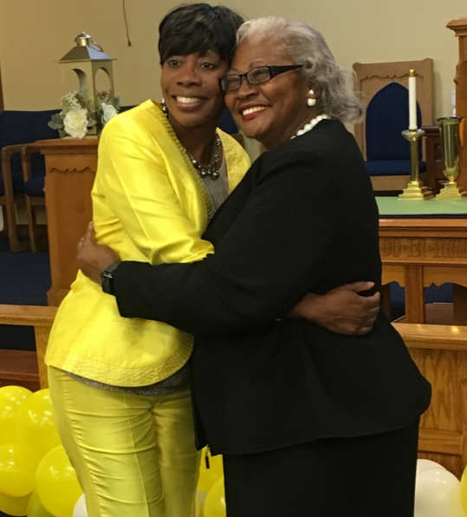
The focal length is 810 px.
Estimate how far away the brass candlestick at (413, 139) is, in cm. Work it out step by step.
Endpoints: (416, 128), (415, 199)
Physical span ~ 33.2 cm
Apparent span = sqrt((416 - 415)**2 + (199 - 128)**2) = 71 px
Depth = focal length * physical span / apparent span = 810 * 33.2 / 71 = 378.8 cm
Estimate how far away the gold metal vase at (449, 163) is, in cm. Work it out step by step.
Endpoints: (448, 117), (450, 198)
Physical span ~ 37.7 cm
Apparent span = sqrt((450 - 448)**2 + (198 - 117)**2) = 81 px
Depth = focal length * physical span / apparent span = 810 * 37.7 / 81 = 377.0 cm
